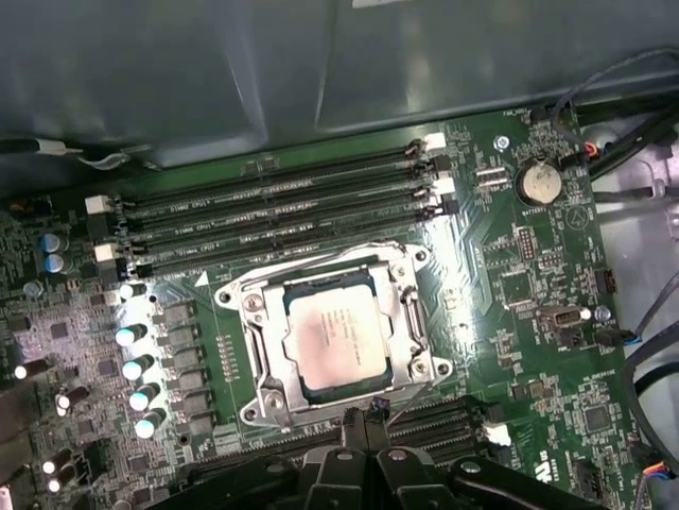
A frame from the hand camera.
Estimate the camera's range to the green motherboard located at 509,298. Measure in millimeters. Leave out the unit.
211
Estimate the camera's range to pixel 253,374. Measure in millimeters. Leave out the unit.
198
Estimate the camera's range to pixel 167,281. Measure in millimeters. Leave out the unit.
195
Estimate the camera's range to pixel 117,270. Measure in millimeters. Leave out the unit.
175
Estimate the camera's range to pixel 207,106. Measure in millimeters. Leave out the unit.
146
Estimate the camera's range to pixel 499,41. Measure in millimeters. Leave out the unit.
138
